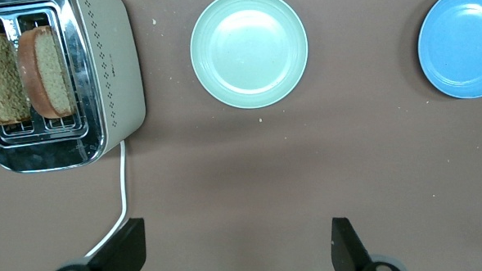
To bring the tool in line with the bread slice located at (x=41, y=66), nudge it left.
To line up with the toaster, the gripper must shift left.
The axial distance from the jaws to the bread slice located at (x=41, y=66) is 18.2 centimeters.
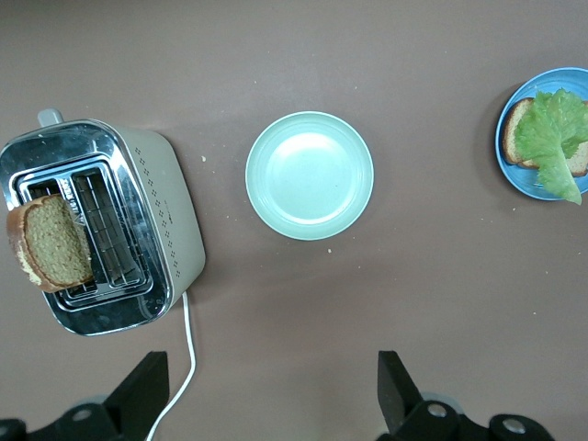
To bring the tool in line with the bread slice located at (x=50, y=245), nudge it left.
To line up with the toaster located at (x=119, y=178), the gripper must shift left.
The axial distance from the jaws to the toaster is 23.9 centimeters.
